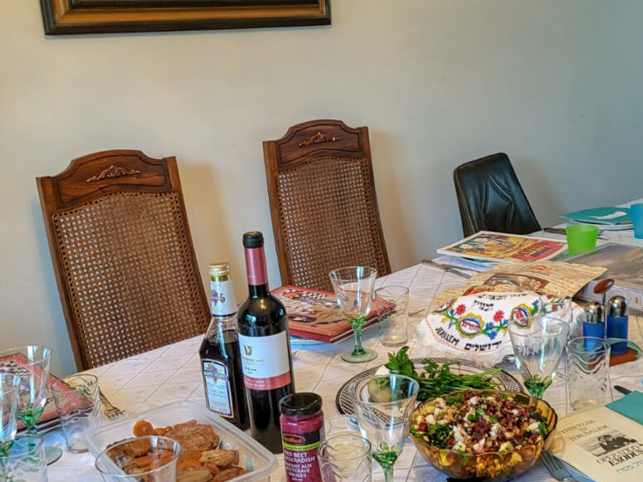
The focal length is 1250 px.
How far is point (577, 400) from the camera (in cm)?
180.1
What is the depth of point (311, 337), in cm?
204.4
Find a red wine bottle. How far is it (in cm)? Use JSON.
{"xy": [264, 348], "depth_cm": 160.8}
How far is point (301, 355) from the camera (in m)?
2.036
